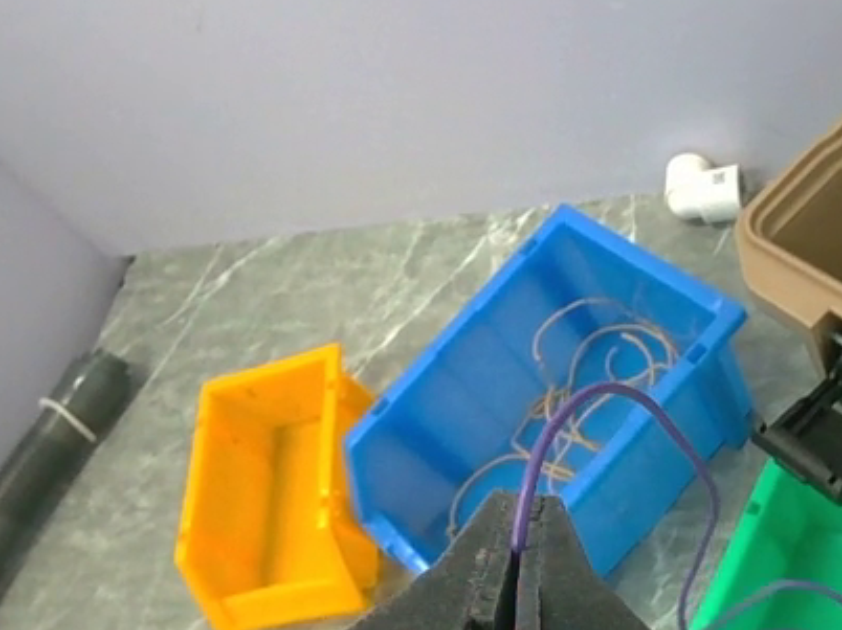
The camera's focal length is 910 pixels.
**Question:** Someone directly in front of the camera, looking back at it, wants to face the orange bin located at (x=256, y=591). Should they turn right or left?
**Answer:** right

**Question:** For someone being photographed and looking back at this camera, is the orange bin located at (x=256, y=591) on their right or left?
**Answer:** right

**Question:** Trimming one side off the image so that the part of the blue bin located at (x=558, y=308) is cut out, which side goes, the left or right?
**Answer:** right

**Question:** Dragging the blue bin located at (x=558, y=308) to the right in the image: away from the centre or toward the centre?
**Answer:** away from the centre

